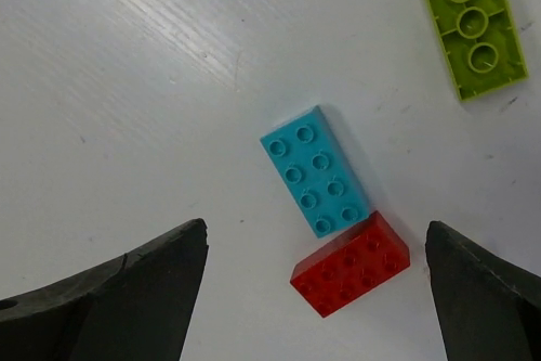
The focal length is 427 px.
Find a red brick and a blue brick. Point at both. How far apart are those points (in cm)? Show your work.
Red brick: at (349, 264), depth ≈ 23.7 cm
Blue brick: at (316, 170), depth ≈ 21.8 cm
Difference in the image plane ≈ 5.5 cm
Depth difference = 23.7 - 21.8 = 1.9 cm
Distance = sqrt(difference in the image plane^2 + depth difference^2) = sqrt(5.5^2 + 1.9^2) = 5.8 cm
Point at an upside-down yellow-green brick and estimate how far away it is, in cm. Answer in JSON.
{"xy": [472, 15], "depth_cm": 18.7}
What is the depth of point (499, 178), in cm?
22.8
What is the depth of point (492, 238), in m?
0.24
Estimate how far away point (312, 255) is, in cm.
25.4
